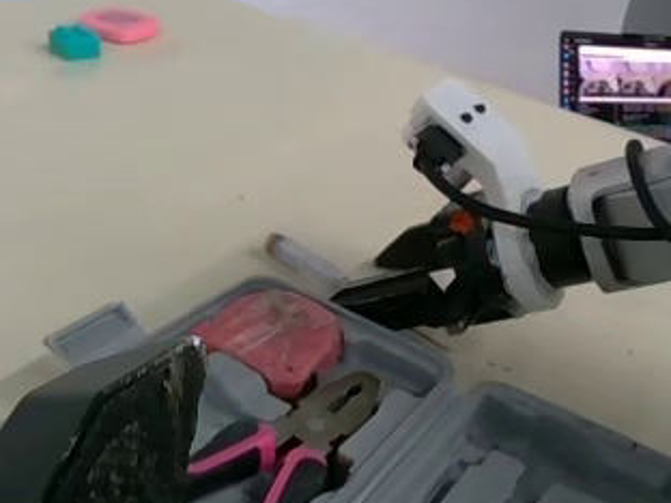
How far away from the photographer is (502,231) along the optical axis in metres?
0.370

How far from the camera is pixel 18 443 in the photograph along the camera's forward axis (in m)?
0.070

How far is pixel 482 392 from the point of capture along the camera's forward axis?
353 millimetres

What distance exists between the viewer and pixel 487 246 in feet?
1.232

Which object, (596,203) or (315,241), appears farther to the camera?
(315,241)

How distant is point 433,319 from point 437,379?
0.041m

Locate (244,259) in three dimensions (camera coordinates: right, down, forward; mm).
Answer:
(-47, 5, 456)

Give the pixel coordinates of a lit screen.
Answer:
[644,84]

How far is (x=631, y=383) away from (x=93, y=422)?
362 mm

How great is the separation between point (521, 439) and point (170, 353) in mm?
265

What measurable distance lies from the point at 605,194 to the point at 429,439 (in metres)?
0.127

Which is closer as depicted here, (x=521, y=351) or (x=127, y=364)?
(x=127, y=364)

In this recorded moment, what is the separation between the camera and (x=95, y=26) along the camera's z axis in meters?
0.757

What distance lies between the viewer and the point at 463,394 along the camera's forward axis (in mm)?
353

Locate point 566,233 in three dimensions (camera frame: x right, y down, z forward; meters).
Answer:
(0.099, -0.008, 0.355)

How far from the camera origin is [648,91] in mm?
1037

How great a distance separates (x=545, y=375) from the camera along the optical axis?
39.3 centimetres

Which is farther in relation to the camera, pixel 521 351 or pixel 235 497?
pixel 521 351
